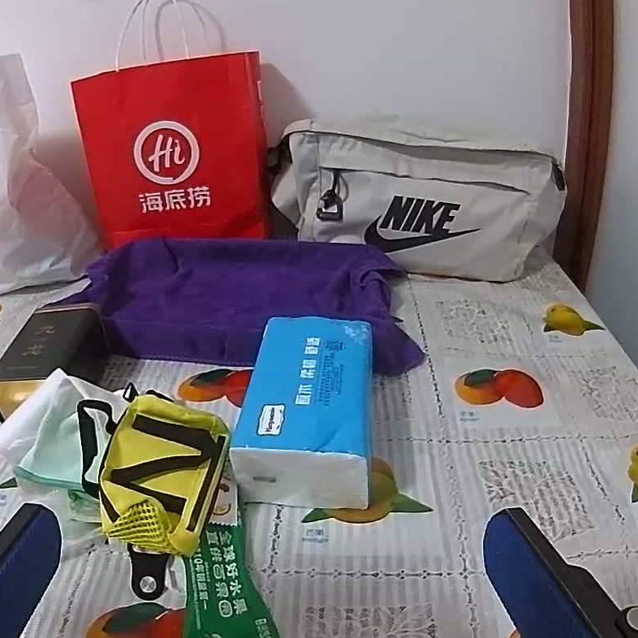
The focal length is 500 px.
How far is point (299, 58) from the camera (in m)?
0.616
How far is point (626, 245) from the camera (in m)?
0.594
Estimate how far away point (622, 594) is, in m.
0.241
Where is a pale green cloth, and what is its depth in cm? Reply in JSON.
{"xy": [52, 455], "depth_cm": 32.4}
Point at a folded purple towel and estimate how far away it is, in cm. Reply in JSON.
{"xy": [239, 293], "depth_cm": 58.4}
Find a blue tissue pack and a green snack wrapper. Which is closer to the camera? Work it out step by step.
Blue tissue pack: pixel (309, 411), depth ≈ 33.0 cm
Green snack wrapper: pixel (230, 614), depth ≈ 27.0 cm
Depths: 27.0 < 33.0
Closer: green snack wrapper
